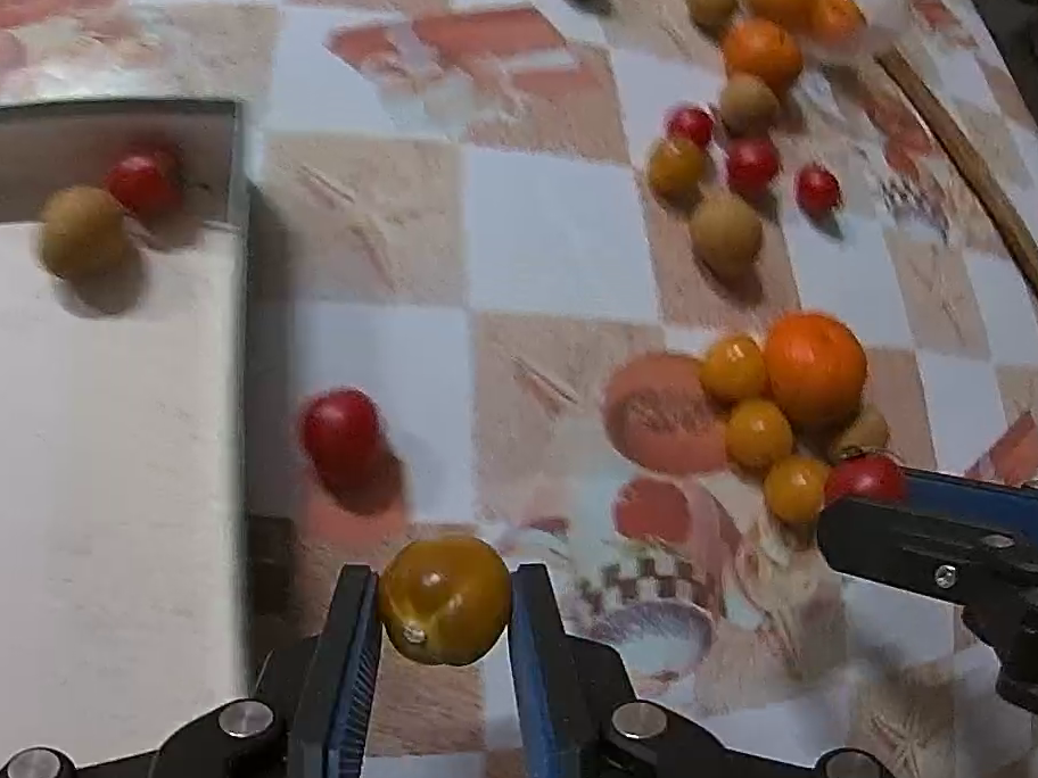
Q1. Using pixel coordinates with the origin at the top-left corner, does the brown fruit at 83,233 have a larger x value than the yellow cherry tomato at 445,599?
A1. no

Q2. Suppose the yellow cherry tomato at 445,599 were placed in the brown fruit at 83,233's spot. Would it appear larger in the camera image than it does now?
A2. no

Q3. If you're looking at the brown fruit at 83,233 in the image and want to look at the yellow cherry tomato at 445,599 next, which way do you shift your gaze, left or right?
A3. right

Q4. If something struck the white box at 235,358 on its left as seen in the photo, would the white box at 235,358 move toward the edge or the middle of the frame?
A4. the middle

